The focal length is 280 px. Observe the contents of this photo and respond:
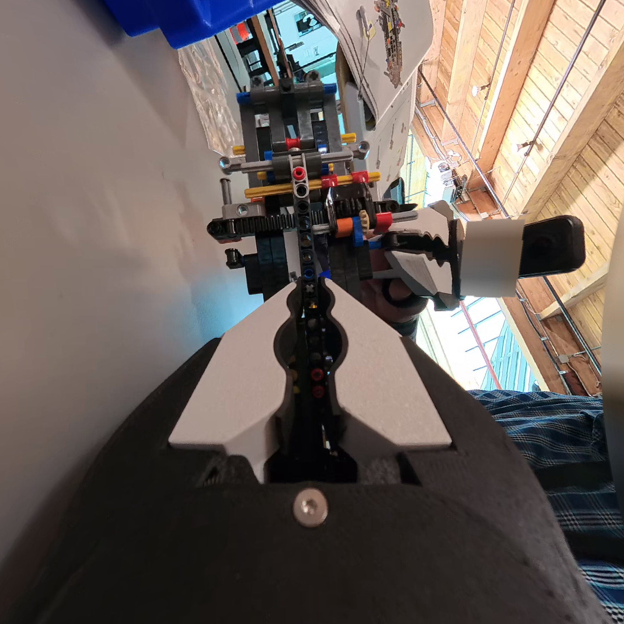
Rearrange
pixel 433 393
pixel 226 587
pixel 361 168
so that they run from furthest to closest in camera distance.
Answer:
pixel 361 168
pixel 433 393
pixel 226 587

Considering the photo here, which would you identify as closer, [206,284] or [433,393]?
[433,393]

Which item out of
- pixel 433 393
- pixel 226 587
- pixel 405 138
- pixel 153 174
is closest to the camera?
pixel 226 587

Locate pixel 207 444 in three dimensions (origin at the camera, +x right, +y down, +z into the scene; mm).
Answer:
(-23, 30, 63)

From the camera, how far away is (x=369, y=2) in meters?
0.388

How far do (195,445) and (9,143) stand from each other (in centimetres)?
11.1

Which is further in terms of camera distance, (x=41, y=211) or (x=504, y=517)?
(x=41, y=211)

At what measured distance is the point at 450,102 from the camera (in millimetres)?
4832

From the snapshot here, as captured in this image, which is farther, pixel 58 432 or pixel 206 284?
pixel 206 284

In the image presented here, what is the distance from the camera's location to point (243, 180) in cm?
35.7

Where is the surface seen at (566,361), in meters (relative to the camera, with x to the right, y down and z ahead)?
(3.324, 0.644, 3.687)

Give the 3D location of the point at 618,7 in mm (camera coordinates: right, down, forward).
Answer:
(2482, -2469, 2276)

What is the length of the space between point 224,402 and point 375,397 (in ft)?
0.128

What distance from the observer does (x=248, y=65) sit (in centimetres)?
416.7

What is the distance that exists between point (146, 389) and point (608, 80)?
3832mm

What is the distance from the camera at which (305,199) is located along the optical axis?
13.7 centimetres

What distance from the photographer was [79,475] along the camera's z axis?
8.3 cm

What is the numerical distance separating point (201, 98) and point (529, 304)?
16.502 ft

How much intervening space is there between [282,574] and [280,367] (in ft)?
0.154

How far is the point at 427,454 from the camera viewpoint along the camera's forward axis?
61mm

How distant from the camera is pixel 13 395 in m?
0.073

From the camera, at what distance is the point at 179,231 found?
17.0 centimetres

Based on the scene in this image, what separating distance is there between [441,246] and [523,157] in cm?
492.8
